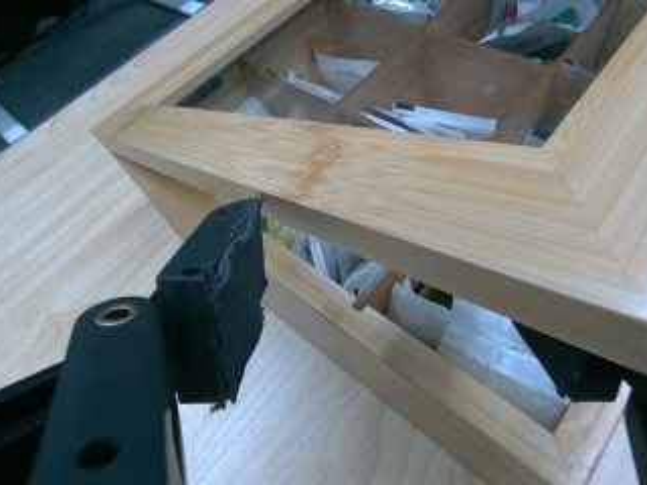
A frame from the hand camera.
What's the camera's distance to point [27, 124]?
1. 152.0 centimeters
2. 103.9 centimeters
1
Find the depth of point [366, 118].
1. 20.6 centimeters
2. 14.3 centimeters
1
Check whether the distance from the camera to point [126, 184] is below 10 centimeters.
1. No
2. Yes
1
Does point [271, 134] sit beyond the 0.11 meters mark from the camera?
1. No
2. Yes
2
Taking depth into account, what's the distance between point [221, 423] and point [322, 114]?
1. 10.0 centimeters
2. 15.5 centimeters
2
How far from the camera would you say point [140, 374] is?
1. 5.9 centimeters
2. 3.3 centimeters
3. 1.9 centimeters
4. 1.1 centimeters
1
